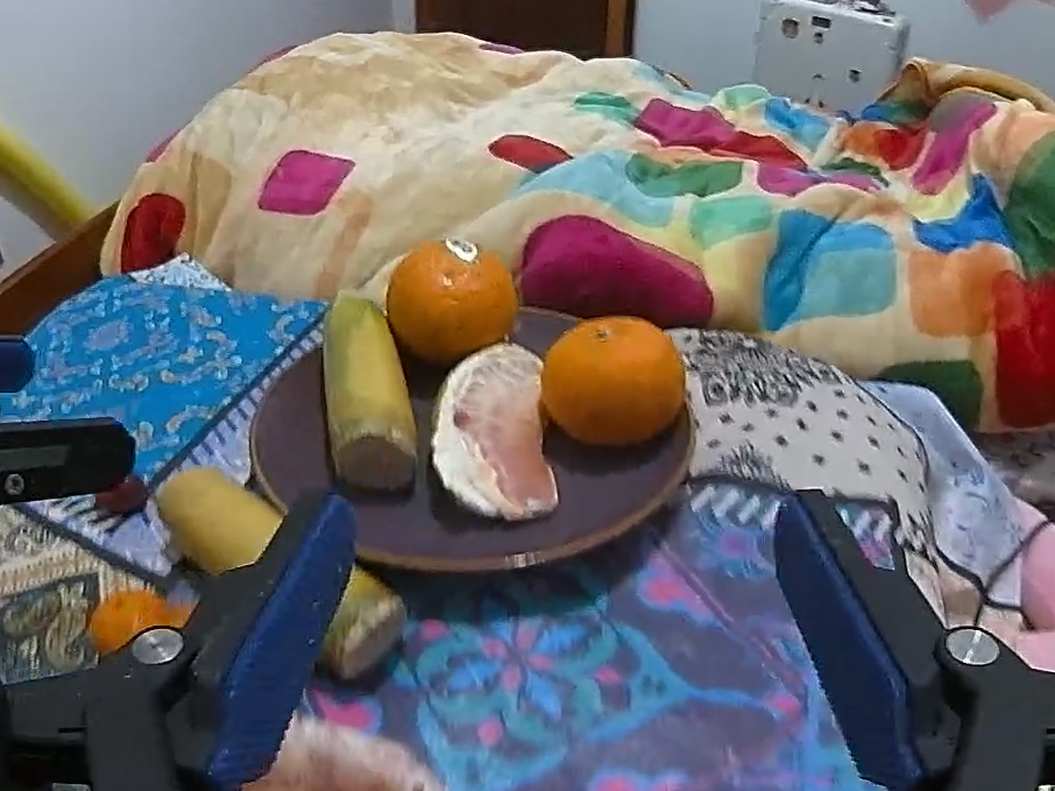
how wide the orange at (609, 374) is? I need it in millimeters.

62 millimeters

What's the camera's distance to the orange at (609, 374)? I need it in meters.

0.300 meters

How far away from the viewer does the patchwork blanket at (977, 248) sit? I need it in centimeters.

58.4 centimeters

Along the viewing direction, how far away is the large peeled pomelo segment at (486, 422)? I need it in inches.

11.8 inches

